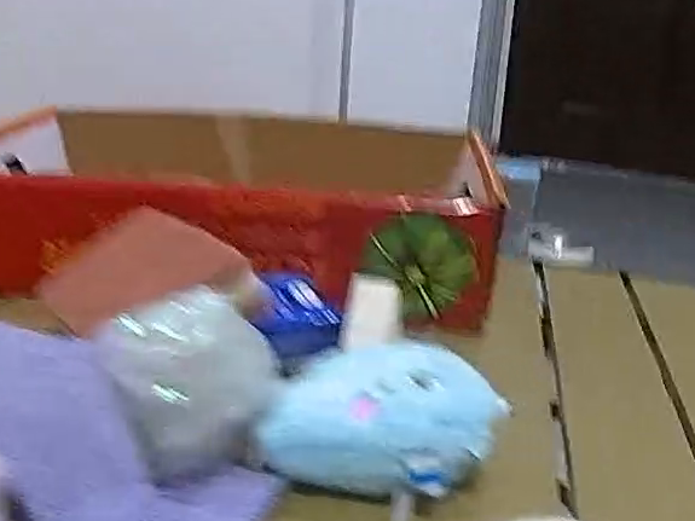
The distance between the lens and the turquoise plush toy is 11.6 inches.
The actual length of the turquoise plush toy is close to 3.3 inches.
